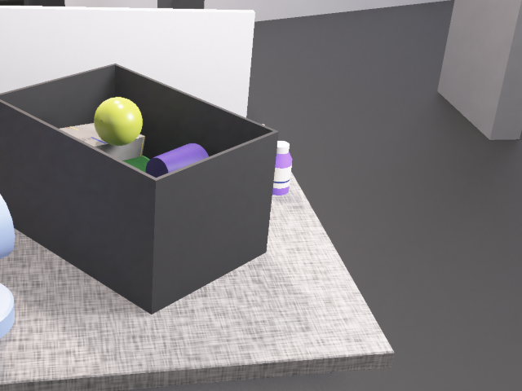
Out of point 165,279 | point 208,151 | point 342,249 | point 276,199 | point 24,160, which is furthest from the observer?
point 342,249

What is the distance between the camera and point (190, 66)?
6.754ft

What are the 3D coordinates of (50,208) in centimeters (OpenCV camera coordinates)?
(-32.7, 2.0, 136.4)

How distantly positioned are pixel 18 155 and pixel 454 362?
1372 millimetres

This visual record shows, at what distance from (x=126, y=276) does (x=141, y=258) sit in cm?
5.6

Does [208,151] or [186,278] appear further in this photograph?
[208,151]

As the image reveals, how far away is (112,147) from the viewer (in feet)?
4.720

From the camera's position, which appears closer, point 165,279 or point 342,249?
point 165,279

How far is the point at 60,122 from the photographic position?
59.31 inches

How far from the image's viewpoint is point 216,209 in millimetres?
1304

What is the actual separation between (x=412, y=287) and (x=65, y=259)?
4.737 ft

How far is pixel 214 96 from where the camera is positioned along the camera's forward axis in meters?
2.109

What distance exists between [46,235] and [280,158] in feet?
1.490

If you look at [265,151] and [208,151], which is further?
[208,151]

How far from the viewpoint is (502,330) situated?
2.442m

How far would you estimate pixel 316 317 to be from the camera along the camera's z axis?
130.5 centimetres

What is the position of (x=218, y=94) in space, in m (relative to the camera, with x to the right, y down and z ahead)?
(-0.101, -0.243, 2.109)

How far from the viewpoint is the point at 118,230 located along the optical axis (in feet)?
4.146

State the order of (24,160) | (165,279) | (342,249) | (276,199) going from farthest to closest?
(342,249) → (276,199) → (24,160) → (165,279)

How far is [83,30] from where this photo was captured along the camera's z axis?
77.20 inches

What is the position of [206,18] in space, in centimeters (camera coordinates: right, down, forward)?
(-12.5, -40.8, 201.2)

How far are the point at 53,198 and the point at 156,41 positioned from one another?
75.6 cm

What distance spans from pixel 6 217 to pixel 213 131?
1.354ft
